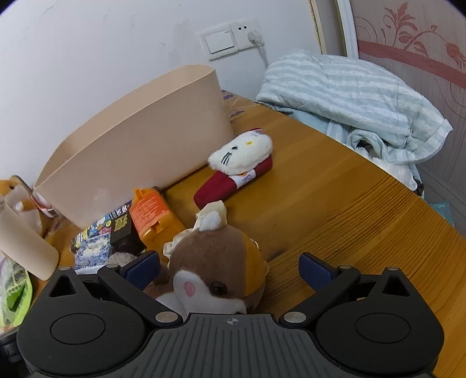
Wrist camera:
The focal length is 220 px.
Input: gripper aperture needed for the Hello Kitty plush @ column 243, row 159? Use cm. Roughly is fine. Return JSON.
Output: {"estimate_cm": 5}
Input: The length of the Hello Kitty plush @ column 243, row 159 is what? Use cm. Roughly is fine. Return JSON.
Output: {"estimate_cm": 10}
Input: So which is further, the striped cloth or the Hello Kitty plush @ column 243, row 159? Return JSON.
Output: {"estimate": "striped cloth"}
